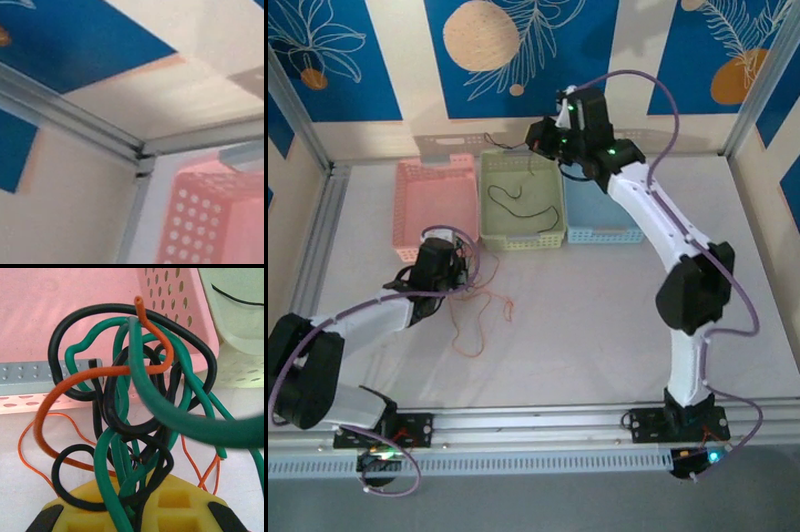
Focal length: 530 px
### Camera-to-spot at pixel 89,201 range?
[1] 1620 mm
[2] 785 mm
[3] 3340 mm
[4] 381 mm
[2]

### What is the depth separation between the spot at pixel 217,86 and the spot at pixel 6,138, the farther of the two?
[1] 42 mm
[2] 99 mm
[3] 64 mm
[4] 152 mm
[4]

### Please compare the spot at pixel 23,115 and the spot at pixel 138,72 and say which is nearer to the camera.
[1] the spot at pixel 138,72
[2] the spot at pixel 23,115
[1]

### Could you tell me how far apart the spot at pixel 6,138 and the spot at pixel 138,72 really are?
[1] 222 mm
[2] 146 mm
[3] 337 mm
[1]

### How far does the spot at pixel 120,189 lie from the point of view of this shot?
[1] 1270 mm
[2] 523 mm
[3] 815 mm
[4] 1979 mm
[3]

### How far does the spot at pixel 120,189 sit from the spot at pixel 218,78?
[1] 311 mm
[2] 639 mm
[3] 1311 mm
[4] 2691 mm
[1]

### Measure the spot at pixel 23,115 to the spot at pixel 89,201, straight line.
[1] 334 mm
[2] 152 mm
[2]

